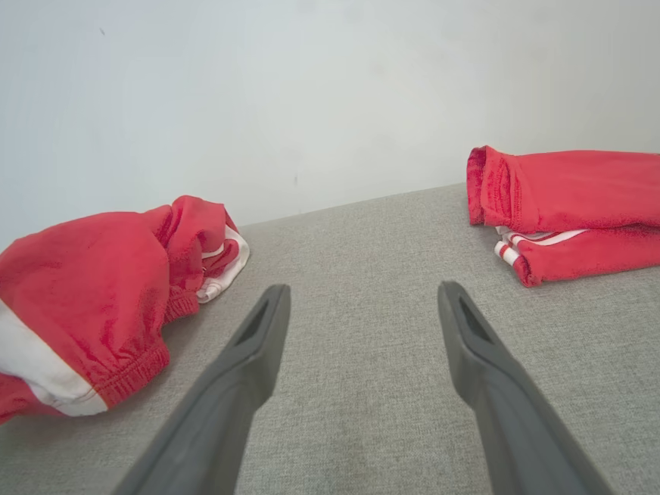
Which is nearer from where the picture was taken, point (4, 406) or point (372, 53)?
point (4, 406)

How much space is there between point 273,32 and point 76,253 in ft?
1.307

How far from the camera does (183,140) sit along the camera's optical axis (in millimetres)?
593

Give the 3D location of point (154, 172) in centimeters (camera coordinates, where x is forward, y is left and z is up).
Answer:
(62.1, 26.7, 11.3)

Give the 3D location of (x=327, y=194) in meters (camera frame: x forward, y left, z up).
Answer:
(0.604, 0.001, 0.084)

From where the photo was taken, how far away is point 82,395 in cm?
20.1

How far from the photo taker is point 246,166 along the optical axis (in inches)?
23.67

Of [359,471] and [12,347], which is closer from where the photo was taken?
[359,471]

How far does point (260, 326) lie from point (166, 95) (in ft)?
1.864

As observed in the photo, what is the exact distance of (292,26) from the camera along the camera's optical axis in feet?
1.682

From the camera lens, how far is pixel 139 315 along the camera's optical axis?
0.747 ft

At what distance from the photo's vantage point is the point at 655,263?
0.683ft

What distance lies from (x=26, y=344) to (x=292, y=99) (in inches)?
17.49

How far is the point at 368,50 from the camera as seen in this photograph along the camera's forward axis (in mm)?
512

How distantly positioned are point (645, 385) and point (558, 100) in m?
0.483

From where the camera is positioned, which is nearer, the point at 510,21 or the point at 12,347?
the point at 12,347

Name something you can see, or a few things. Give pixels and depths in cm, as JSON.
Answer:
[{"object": "garment", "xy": [515, 198], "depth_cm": 25.6}]

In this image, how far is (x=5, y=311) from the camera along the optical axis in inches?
8.64
